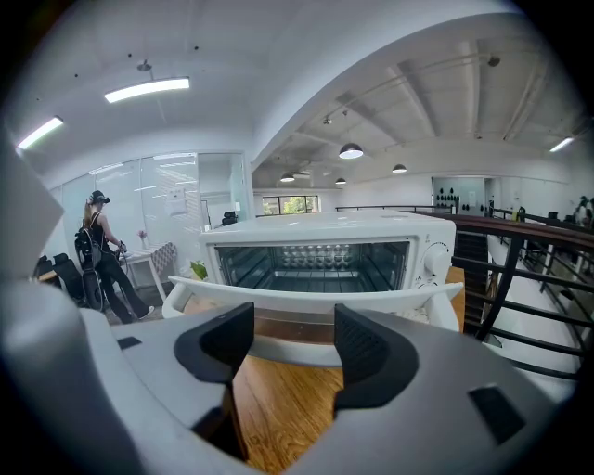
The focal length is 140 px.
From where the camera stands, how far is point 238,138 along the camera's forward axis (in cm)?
254.6

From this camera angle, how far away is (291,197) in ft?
18.98

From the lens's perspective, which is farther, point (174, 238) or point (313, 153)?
point (313, 153)

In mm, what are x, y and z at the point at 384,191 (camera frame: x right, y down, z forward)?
(3592, -1780, 5112)

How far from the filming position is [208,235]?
0.22m

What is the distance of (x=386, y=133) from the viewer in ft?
11.18

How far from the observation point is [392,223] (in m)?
0.17

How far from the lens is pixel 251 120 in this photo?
8.503ft

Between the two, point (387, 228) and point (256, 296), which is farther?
point (387, 228)

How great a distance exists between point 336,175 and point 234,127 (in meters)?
4.83

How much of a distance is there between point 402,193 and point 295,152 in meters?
4.38

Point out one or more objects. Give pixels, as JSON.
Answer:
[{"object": "person", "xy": [97, 250]}]

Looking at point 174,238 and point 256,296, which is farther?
point 174,238

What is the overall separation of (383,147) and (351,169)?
1.65 metres

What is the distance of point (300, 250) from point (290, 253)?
3.6 centimetres

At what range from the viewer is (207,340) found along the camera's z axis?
1.88 inches

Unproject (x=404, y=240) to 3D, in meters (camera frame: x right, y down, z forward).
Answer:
(0.149, 0.009, 0.168)

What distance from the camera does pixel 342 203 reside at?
655.3cm
